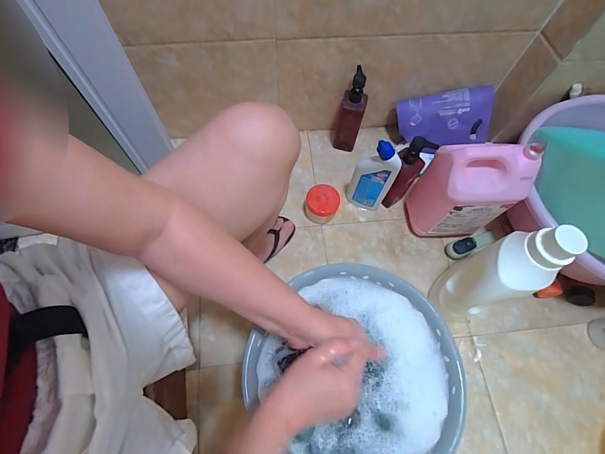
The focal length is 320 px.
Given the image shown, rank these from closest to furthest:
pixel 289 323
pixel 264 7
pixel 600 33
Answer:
pixel 289 323, pixel 264 7, pixel 600 33

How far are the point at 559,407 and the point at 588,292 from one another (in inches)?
8.82

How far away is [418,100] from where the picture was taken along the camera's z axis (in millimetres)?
685

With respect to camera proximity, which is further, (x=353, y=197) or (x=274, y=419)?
(x=353, y=197)

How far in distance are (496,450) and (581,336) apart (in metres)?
0.278

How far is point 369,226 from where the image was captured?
2.363 ft

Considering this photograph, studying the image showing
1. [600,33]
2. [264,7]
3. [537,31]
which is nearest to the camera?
[264,7]

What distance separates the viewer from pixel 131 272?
347mm

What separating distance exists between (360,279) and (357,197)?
0.264 m

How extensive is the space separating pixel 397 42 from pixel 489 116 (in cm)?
26.9

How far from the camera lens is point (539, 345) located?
2.070 ft

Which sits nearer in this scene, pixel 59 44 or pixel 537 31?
pixel 59 44

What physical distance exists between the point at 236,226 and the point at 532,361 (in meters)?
0.639

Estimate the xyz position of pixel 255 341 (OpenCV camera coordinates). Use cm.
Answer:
(-6.5, 15.7, 43.7)

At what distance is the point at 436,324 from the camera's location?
45.4cm

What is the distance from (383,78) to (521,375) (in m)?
0.639

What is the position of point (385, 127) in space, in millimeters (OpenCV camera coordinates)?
(201, -241, 774)

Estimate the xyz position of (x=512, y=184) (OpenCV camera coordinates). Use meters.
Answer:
(0.353, -0.072, 0.535)

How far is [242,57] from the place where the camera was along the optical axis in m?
0.548

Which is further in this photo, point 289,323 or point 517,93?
point 517,93

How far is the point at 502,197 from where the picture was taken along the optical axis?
1.806ft

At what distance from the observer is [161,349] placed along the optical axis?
407mm

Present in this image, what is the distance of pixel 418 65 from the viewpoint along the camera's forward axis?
0.621 m
